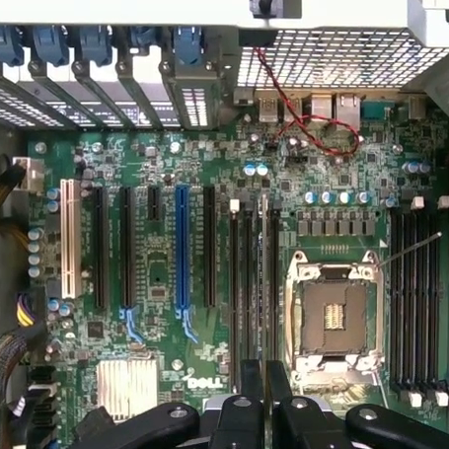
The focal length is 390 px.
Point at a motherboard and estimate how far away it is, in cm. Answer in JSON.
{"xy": [154, 270], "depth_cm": 29.4}
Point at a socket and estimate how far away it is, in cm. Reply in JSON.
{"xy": [333, 315], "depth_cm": 29.8}
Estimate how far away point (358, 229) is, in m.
0.29
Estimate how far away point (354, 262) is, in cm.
29.9
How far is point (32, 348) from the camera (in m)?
0.23
